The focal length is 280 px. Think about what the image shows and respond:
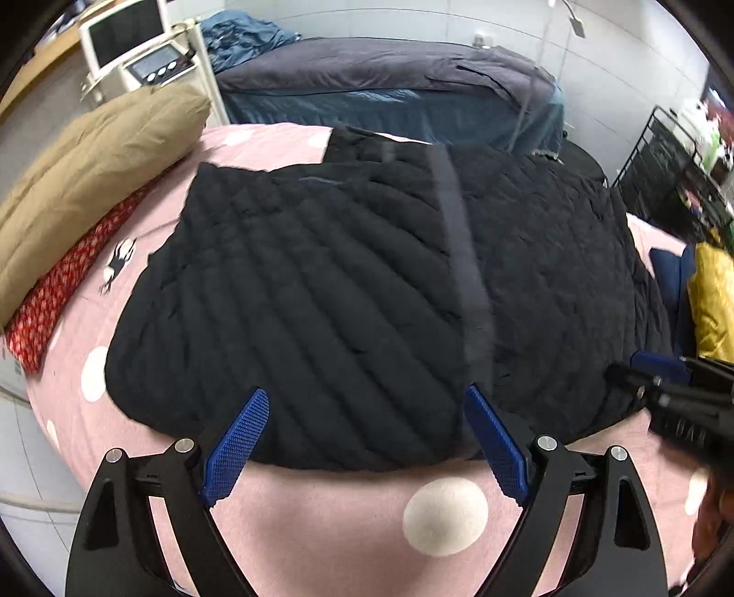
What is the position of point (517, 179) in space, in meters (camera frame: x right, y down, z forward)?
(0.119, -0.102, 0.184)

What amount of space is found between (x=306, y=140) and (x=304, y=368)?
41.1cm

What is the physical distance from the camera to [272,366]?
0.525 ft

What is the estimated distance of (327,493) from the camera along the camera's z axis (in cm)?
17.9

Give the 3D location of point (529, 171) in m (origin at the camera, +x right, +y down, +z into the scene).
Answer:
(0.136, -0.114, 0.186)

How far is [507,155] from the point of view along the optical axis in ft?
0.64

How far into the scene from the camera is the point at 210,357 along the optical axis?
15.8cm

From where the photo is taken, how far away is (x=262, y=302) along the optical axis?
179 mm

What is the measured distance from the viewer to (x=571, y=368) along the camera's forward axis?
13.5 centimetres

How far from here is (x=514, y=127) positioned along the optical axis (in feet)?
2.09

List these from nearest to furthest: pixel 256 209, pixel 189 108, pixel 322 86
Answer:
1. pixel 256 209
2. pixel 189 108
3. pixel 322 86

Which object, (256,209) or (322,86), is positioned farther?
(322,86)

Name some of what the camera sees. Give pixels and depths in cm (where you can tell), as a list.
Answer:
- white appliance (132, 51)
- black rack (664, 155)
- blue-grey duvet (390, 78): 67.9 cm
- tan pillow (92, 151)
- large black quilted jacket (349, 293): 17.8 cm
- red floral pillow (60, 293)

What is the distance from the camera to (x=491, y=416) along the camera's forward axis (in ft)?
0.28

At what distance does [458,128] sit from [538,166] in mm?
728

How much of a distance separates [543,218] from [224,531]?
35.2 cm

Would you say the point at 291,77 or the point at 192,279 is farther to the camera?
the point at 291,77

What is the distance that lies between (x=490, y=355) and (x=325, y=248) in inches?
5.13
